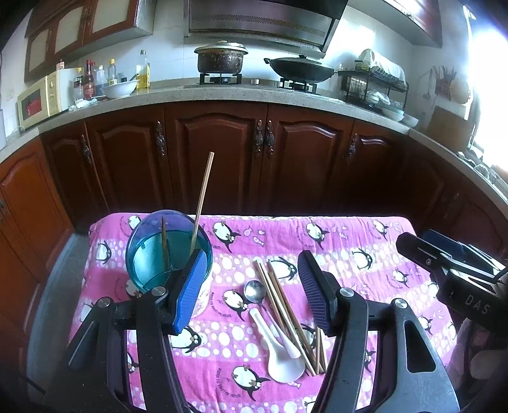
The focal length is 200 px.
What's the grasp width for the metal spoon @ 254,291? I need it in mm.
Approximately 41 millimetres.
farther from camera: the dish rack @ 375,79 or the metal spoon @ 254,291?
The dish rack.
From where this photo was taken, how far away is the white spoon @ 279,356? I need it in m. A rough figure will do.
Approximately 0.23 metres.
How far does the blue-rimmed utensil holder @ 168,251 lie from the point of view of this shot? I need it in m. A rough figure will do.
Approximately 0.27 metres.
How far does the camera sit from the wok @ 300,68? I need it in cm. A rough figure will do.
Approximately 72 centimetres.
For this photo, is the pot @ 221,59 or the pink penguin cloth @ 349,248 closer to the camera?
The pink penguin cloth.
